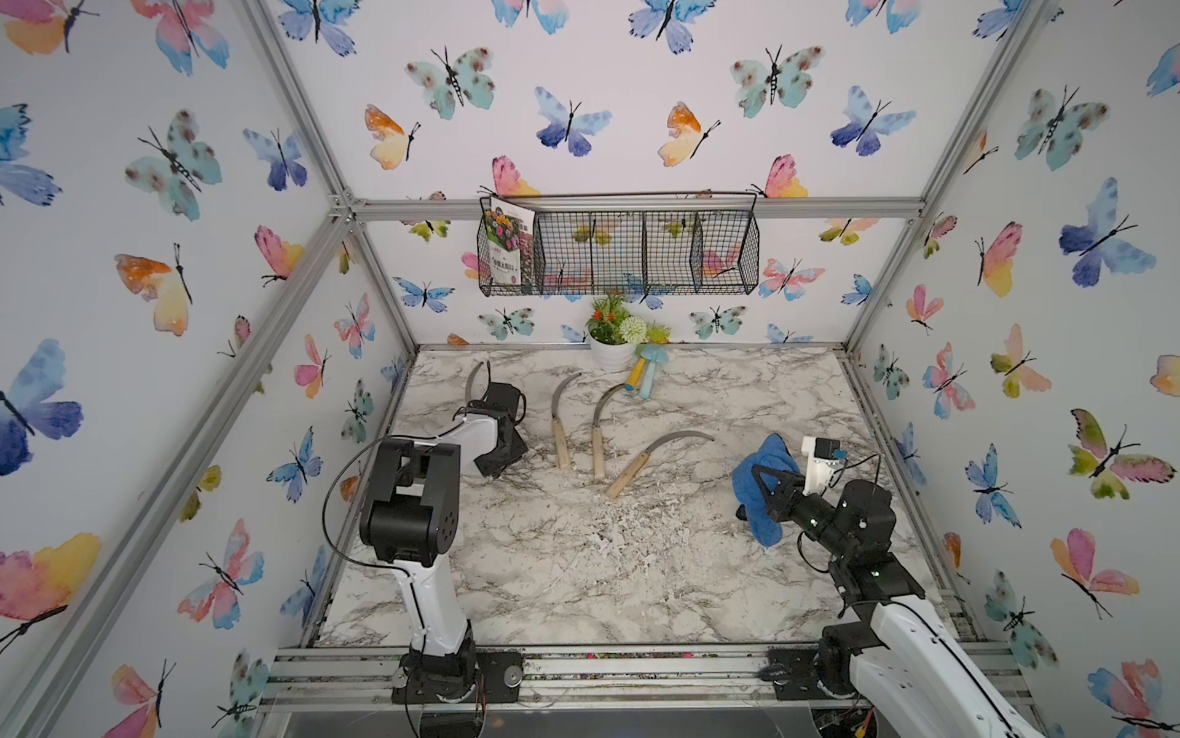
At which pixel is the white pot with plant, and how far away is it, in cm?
(616, 336), 107.1 cm
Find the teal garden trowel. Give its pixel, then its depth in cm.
(654, 352), 119.1 cm
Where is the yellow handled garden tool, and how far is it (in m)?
(636, 372), 1.154 m
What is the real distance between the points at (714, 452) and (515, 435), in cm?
43.4
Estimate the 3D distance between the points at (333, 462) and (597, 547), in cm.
54.8
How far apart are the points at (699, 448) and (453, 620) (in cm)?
60.8
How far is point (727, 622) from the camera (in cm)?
81.1
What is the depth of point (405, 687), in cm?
73.6
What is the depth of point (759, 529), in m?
0.776
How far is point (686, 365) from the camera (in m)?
1.207
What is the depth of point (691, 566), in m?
0.874
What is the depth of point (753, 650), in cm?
78.5
